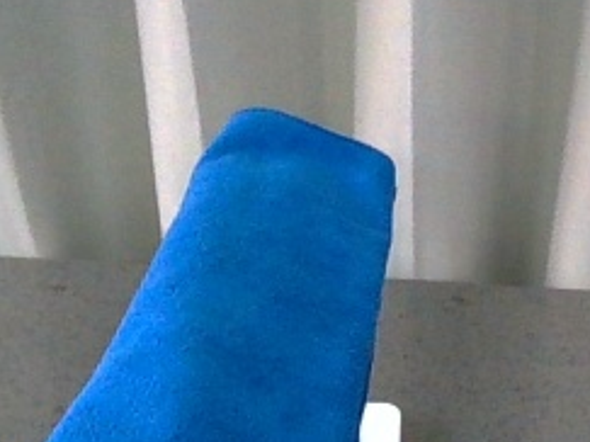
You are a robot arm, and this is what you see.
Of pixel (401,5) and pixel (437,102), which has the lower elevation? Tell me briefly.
Pixel (437,102) is lower.

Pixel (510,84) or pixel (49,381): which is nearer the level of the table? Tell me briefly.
Pixel (49,381) is lower.

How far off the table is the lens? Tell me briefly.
The camera is at 13.3in.

